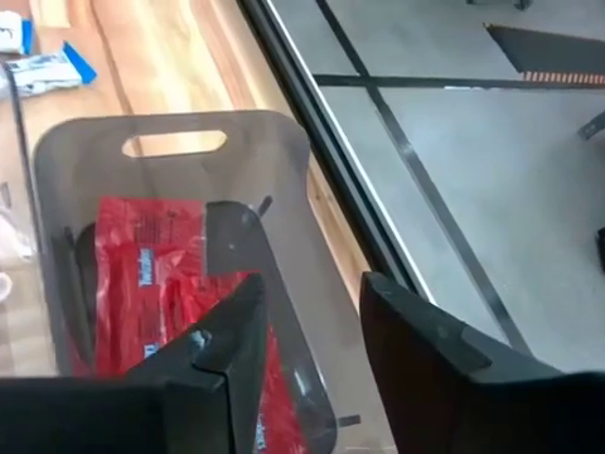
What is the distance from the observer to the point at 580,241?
1907mm

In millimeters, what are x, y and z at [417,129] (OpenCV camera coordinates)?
(509, -434, 1843)

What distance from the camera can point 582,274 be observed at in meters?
1.80

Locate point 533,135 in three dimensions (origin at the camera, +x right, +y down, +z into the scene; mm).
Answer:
(1212, -480, 2193)

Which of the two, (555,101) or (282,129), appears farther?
(555,101)

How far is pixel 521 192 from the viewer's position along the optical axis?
191.1 cm

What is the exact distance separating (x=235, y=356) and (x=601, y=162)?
2.85 m

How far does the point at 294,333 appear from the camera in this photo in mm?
257

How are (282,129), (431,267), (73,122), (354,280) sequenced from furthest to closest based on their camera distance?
1. (431,267)
2. (354,280)
3. (282,129)
4. (73,122)

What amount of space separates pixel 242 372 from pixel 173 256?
0.613 ft

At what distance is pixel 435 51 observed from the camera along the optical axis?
7.317 ft

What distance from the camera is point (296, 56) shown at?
371 mm

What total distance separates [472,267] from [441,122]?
0.74 meters

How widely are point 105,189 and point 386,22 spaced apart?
230.2cm

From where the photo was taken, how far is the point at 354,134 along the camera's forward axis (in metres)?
1.67

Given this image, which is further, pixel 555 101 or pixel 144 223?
pixel 555 101

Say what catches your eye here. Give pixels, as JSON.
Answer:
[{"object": "smoky clear bin", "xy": [180, 139]}]

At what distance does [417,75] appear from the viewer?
2.06 m
